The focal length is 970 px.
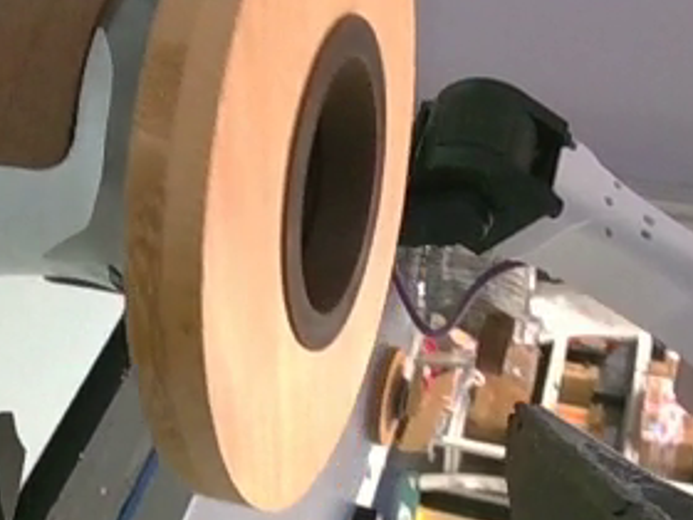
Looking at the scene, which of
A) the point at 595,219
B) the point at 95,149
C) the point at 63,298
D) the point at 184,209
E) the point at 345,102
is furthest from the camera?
the point at 595,219

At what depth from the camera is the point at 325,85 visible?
164mm

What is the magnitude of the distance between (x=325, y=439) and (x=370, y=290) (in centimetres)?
3.5

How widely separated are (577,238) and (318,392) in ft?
1.253

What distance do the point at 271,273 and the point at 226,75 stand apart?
3.7cm

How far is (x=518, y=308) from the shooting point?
0.948 metres

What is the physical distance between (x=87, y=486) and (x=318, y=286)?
257 millimetres

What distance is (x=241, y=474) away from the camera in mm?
154

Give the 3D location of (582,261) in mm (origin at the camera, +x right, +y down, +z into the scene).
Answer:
(131, 1, 552)

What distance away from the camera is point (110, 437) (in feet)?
1.370

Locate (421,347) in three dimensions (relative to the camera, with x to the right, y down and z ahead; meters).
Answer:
(0.081, 0.097, 1.073)

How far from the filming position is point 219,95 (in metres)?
0.127

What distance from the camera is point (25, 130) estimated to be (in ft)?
0.541

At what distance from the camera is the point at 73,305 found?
0.374 metres

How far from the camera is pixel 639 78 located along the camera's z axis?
0.860 meters

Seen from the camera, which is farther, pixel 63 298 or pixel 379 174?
pixel 63 298

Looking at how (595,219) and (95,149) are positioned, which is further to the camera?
(595,219)

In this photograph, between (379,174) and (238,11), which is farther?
(379,174)

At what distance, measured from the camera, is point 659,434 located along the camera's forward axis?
4.284m

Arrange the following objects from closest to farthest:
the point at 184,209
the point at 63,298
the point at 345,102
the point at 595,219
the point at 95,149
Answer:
1. the point at 184,209
2. the point at 95,149
3. the point at 345,102
4. the point at 63,298
5. the point at 595,219

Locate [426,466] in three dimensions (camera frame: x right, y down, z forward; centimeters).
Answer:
(35.8, 93.6, 437.2)

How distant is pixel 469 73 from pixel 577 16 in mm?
110

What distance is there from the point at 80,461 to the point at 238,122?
0.296m
